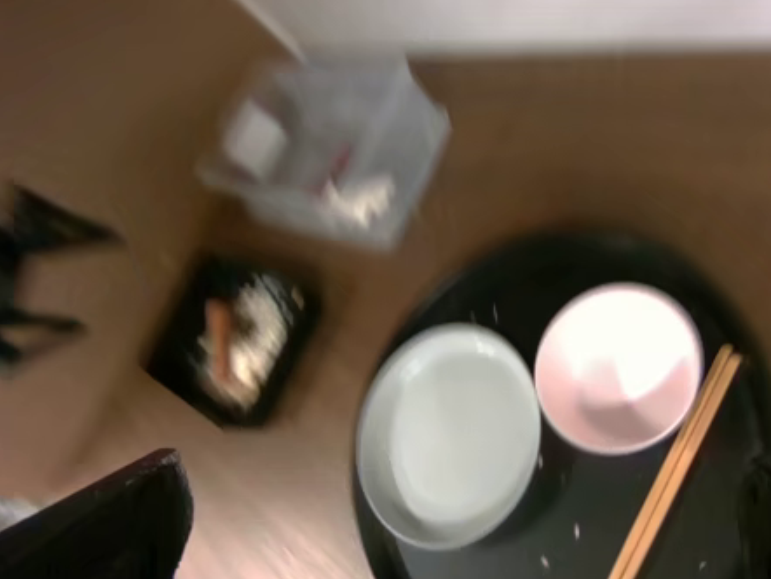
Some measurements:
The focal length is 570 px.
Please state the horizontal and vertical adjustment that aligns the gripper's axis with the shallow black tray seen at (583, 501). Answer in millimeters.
94 millimeters to the right and 259 millimeters down
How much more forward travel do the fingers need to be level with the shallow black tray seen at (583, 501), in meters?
roughly 0.242 meters
